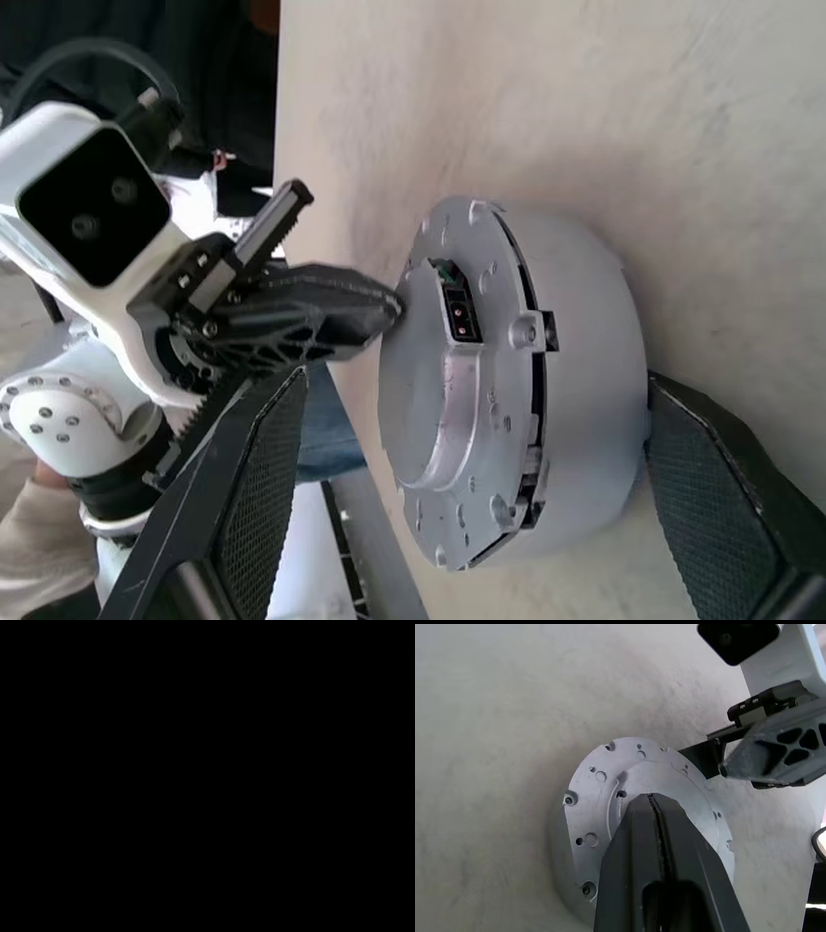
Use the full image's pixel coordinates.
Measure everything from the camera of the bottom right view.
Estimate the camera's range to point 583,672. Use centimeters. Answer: ~17.4 cm
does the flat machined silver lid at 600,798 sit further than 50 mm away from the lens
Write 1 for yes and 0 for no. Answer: 1
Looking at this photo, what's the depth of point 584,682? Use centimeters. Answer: ~17.1 cm
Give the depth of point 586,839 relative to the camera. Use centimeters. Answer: ~9.4 cm
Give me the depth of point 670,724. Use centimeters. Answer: ~21.5 cm
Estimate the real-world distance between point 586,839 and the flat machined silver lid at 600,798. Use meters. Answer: ~0.020 m
